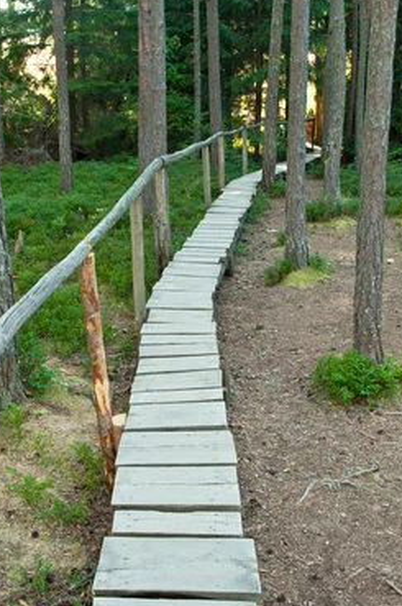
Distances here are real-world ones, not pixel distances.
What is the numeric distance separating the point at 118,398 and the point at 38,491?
1796mm

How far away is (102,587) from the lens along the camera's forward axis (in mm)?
2994

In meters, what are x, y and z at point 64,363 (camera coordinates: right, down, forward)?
(-1.37, 0.61, 6.78)

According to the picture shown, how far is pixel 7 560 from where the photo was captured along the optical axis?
3.96 meters

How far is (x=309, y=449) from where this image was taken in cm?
545

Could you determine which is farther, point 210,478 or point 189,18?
point 189,18

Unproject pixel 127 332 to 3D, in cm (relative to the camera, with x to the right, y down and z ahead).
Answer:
(-83, 34, 770)

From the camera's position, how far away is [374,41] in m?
6.27

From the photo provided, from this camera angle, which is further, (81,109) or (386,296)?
(81,109)

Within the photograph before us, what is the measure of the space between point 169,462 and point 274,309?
16.1 feet

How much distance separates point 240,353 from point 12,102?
20.4 m

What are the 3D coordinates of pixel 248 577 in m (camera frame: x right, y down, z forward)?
(0.22, 1.25, 3.03)

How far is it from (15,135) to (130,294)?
1861 cm

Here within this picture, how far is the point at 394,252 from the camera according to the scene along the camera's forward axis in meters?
11.5

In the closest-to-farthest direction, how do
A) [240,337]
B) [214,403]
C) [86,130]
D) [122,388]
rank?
[214,403], [122,388], [240,337], [86,130]

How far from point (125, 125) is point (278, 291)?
54.8ft

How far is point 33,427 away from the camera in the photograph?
545 centimetres

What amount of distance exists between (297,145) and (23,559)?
794cm

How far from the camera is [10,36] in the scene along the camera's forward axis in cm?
2413

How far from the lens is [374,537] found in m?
4.36

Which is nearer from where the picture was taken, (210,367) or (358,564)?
(358,564)

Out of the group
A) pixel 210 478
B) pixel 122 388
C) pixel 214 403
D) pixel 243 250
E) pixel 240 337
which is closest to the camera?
pixel 210 478

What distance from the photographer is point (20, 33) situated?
961 inches
